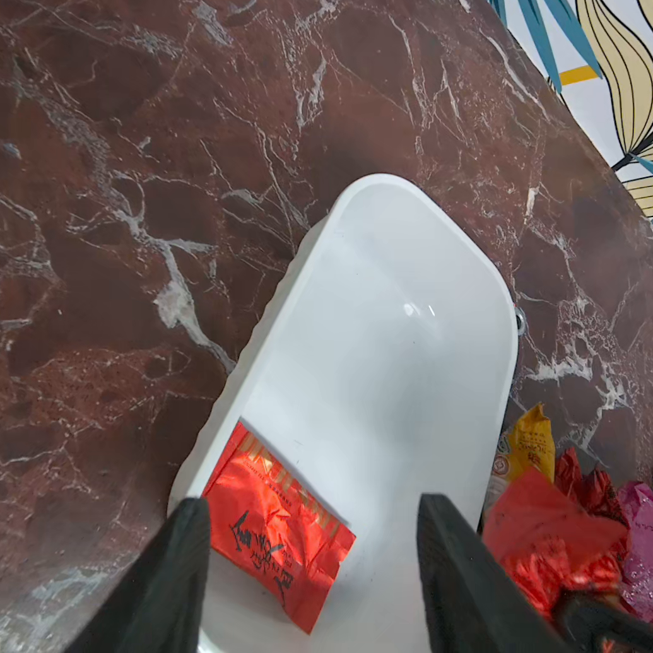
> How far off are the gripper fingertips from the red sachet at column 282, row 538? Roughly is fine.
7 inches from the fingertips.
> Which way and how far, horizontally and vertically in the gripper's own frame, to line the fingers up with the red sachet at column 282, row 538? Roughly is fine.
Move 1 inch to the left and 6 inches down.
